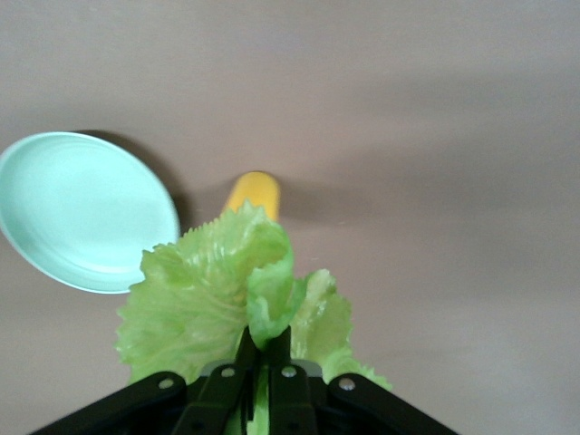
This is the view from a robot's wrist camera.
Find the distance between the mint-green plate seen at [86, 213] and the camera. Use cm.
=> Somewhere near 40.1 centimetres.
How far is point [263, 272] from me, looking through this camera? Use cm.
=> About 14.5 centimetres from the camera.
Next: the yellow squeeze bottle seen at [255, 192] or the crinkled green lettuce leaf seen at [204, 290], which is closer to the camera?
=> The nearer one is the crinkled green lettuce leaf.
Quick check: how far is point [343, 359] from point [263, 272]? Use cm.
=> 6.5 centimetres or so.
what depth is point [245, 112] at
Use cm.
=> I'd estimate 35.0 centimetres.
Figure out the depth difference between point [431, 266] and the closer point [343, 359]
Use cm.
=> By about 25.8 centimetres.
What distance is point [161, 210] from the camera at? Use cm.
=> Roughly 39.2 centimetres from the viewpoint.
